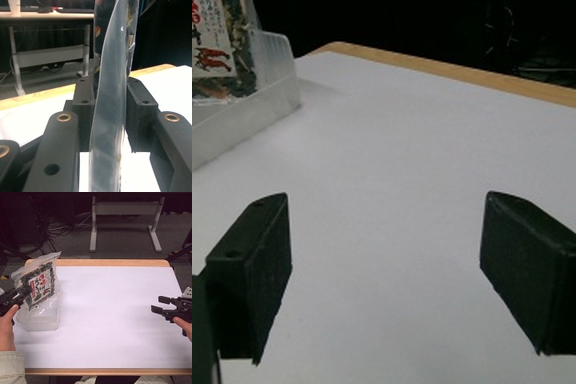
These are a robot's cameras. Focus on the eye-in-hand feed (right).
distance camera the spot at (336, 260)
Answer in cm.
28.0

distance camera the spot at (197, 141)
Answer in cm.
39.6

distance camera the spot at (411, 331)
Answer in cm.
22.9

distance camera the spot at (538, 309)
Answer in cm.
7.8

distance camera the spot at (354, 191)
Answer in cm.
33.9

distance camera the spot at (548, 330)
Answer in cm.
7.5

